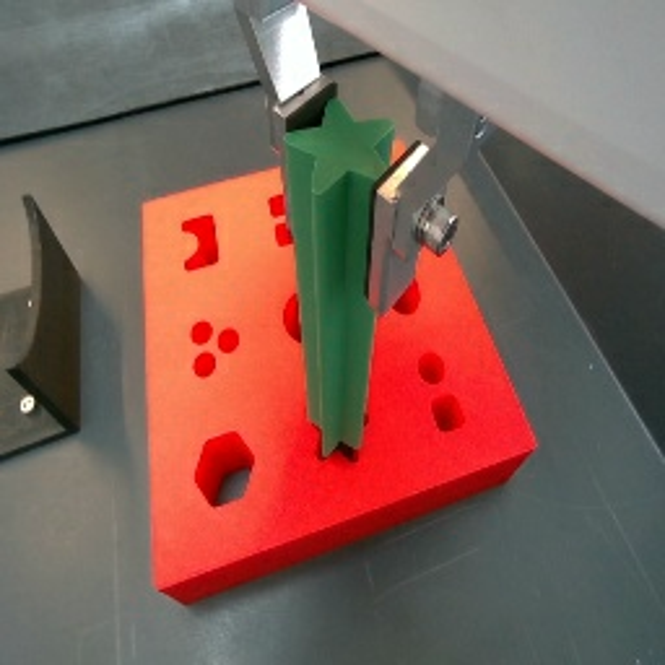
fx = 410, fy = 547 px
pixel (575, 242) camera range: 34 cm.
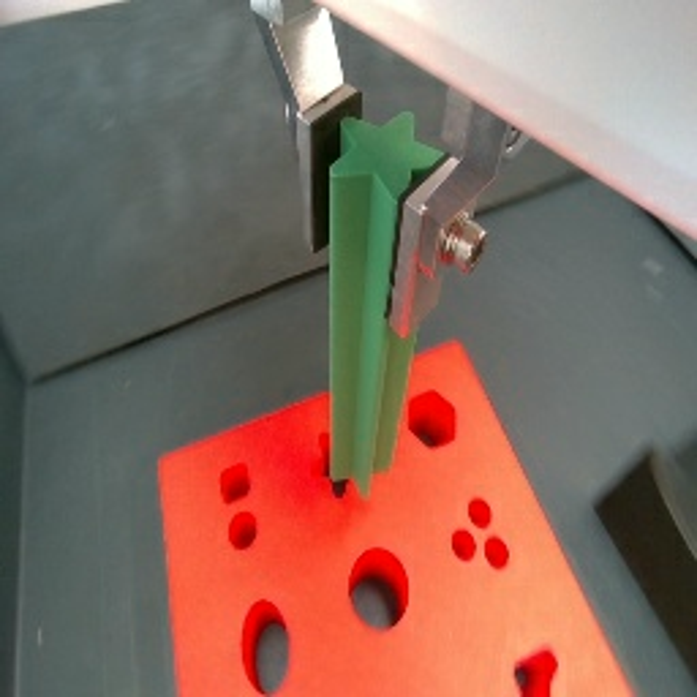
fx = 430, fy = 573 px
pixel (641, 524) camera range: 28 cm.
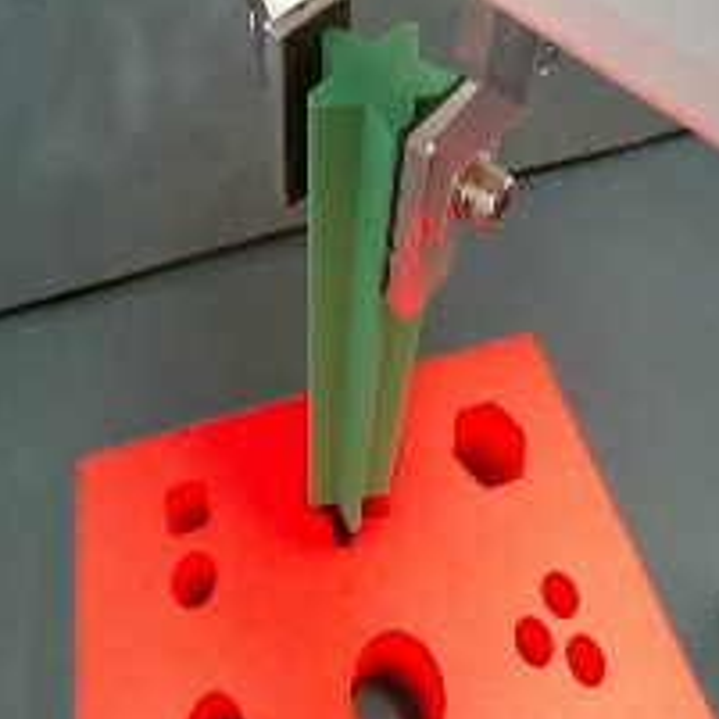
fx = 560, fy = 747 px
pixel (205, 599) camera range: 25 cm.
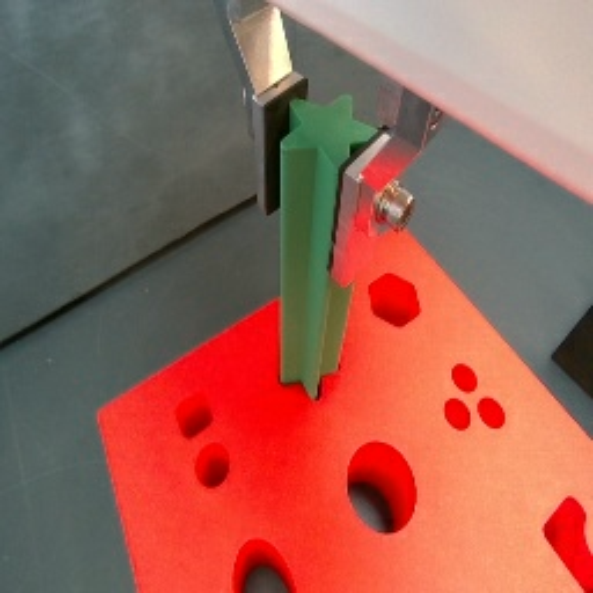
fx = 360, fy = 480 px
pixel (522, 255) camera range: 33 cm.
